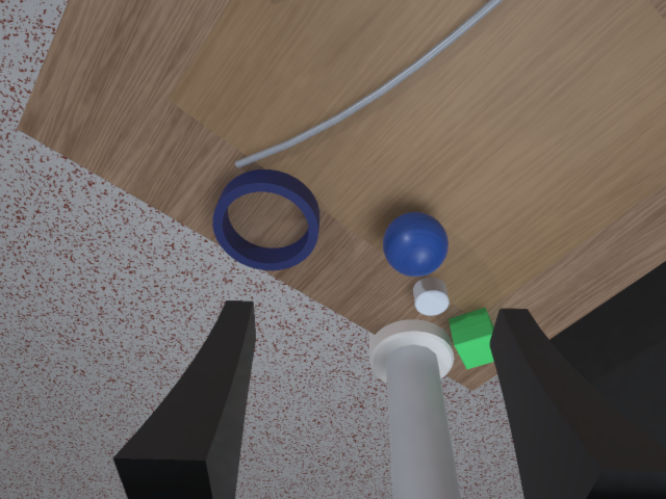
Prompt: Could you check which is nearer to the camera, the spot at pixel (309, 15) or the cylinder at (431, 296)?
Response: The spot at pixel (309, 15).

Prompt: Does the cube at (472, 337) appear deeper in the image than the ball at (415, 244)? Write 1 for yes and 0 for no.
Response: 1

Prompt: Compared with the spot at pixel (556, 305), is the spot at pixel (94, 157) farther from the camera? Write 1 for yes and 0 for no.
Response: 0

